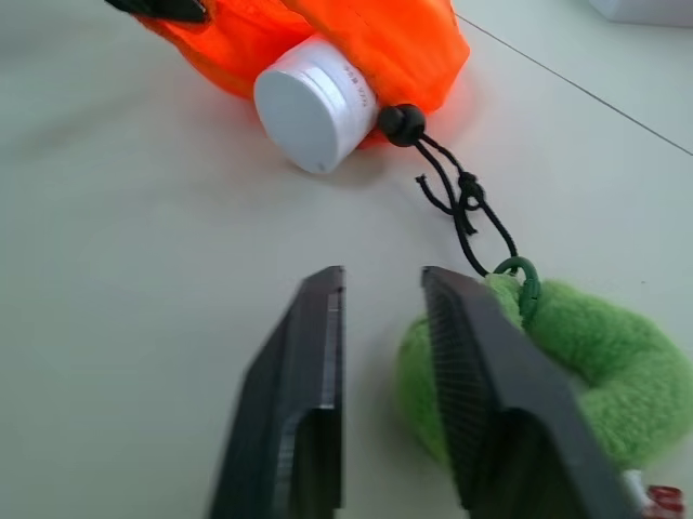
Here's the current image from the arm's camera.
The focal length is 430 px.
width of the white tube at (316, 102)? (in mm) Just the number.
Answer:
43
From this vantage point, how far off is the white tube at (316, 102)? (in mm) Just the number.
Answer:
154
